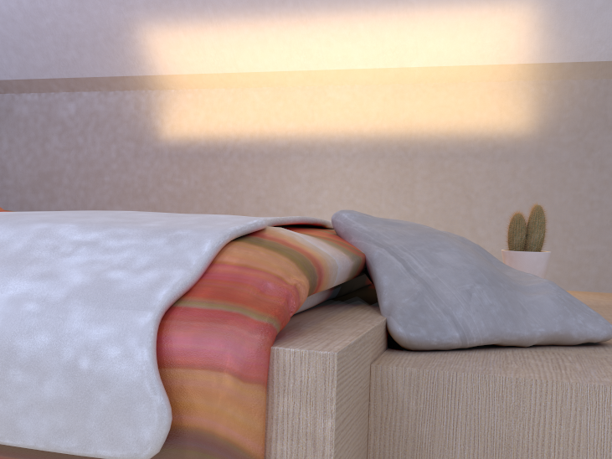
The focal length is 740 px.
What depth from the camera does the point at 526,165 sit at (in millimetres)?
3803

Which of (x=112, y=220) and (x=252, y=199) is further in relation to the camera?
(x=252, y=199)

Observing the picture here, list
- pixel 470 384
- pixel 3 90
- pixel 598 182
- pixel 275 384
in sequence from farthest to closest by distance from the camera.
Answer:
pixel 3 90, pixel 598 182, pixel 470 384, pixel 275 384

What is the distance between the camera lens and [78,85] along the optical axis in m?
4.48

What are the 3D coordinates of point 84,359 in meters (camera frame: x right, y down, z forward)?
(-0.28, 0.16, 0.91)

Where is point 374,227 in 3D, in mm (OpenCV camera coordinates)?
(139, -4, 1515)

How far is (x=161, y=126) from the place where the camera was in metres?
4.37

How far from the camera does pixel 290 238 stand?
1.19 meters

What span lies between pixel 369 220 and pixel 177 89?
3.02 m

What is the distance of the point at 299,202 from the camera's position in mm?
4138

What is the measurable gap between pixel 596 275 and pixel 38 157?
330 centimetres

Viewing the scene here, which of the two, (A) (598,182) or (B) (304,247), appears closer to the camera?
(B) (304,247)

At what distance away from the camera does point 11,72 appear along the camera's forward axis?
4.54 m

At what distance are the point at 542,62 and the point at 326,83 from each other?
3.66 feet

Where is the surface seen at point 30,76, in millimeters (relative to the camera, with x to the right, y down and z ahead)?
(-1686, -935, 4524)

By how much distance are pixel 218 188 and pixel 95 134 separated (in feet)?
2.87

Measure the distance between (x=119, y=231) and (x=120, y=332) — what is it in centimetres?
23

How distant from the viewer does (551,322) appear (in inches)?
50.7

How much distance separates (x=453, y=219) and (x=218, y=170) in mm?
1353

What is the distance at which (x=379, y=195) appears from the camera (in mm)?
4011

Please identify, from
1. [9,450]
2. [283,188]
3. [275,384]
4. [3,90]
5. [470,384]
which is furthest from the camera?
[3,90]

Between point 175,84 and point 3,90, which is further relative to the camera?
point 3,90

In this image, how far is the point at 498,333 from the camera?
1245mm
